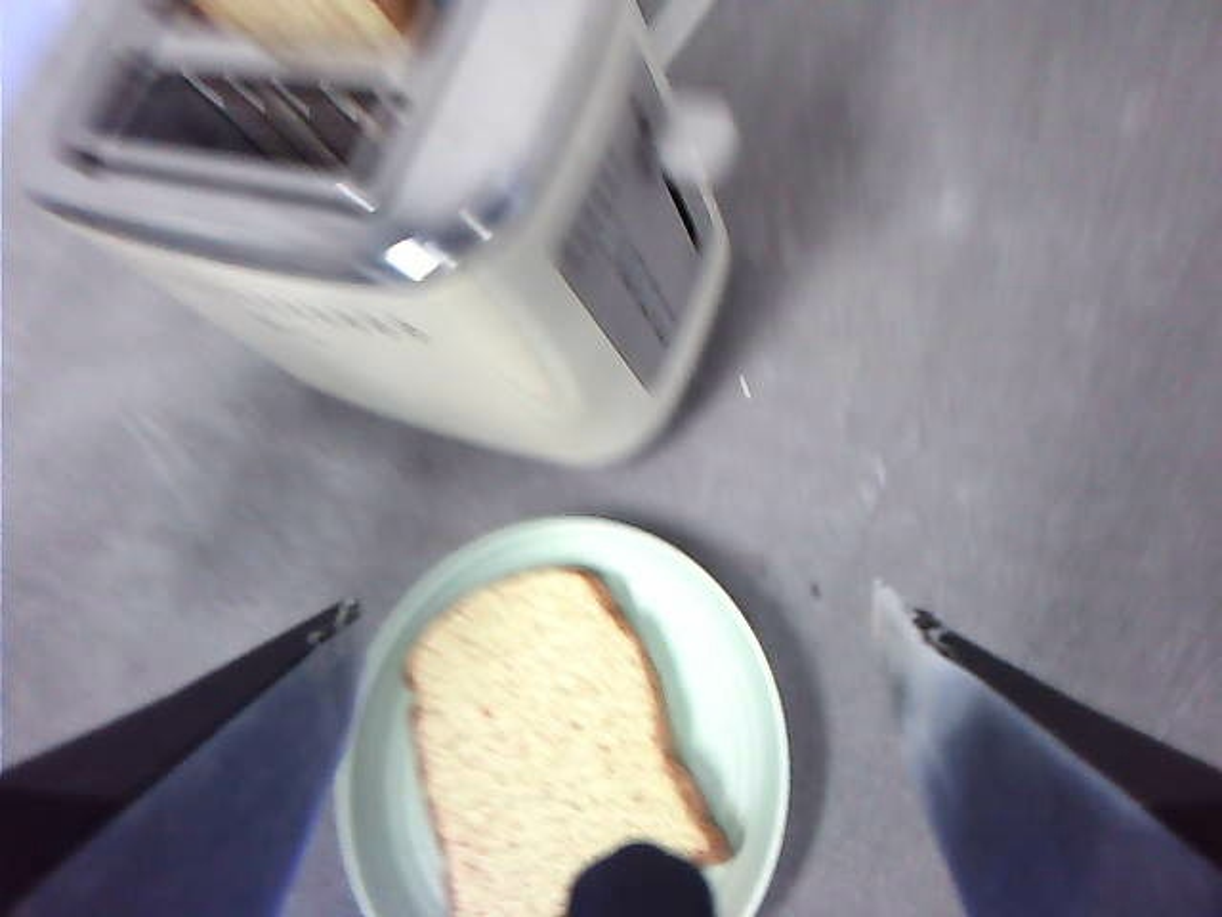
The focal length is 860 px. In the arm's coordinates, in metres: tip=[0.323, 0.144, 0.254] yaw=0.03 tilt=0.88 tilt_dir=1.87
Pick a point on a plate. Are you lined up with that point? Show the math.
Plate: at (737, 669)
Going straight down, the gripper lands at: (810, 788)
Gap right in the picture ≈ -0.025 m
Gap up in the picture ≈ 0.045 m
Picture right, in the arm's axes = (cos(yaw), sin(yaw)) = (cos(0.03), sin(0.03)) = (1.000, 0.030)
Picture up, in the arm's axes = (-sin(yaw), cos(yaw)) = (-0.030, 1.000)
Move = gap right · picture right + gap up · picture up = -0.025 · (1.000, 0.030) + 0.045 · (-0.030, 1.000) = (-0.026, 0.044) m
New position = tip + move = (0.323, 0.144) + (-0.026, 0.044) = (0.297, 0.188) m
Distance to move = √((-0.026)² + 0.044²) = 0.051 m
Lined up (within 0.02 m)? 0.051 ≥ 0.02, so no
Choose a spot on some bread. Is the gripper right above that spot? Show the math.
Bread: at (537, 747)
Going straight down, the gripper lands at: (810, 788)
Gap right in the picture ≈ -0.111 m
Gap up in the picture ≈ 0.016 m
Picture right, in the arm's axes = (cos(yaw), sin(yaw)) = (cos(0.03), sin(0.03)) = (1.000, 0.030)
Picture up, in the arm's axes = (-sin(yaw), cos(yaw)) = (-0.030, 1.000)
Move = gap right · picture right + gap up · picture up = -0.111 · (1.000, 0.030) + 0.016 · (-0.030, 1.000) = (-0.111, 0.013) m
New position = tip + move = (0.323, 0.144) + (-0.111, 0.013) = (0.212, 0.157) m
Distance to move = √((-0.111)² + 0.013²) = 0.112 m
Lined up (within 0.02 m)? 0.112 ≥ 0.02, so no
